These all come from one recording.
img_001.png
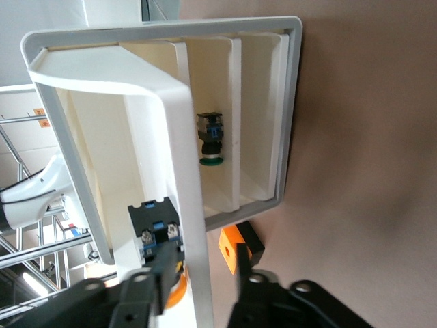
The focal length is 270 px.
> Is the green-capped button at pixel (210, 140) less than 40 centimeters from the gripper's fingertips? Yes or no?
Yes.
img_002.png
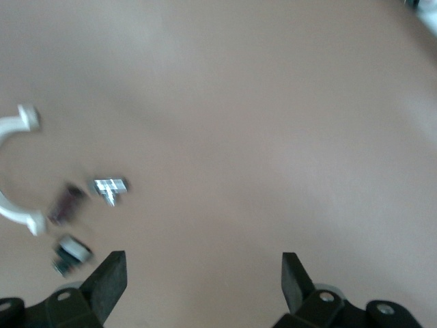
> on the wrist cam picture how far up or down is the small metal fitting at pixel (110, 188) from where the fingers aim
Up: 0.6 centimeters.
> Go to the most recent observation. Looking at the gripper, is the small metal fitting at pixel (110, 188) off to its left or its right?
Left.
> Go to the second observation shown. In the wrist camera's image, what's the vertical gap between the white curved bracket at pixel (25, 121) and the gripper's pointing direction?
Up: 11.1 centimeters.
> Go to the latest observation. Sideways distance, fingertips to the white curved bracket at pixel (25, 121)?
Left: 28.7 centimeters.
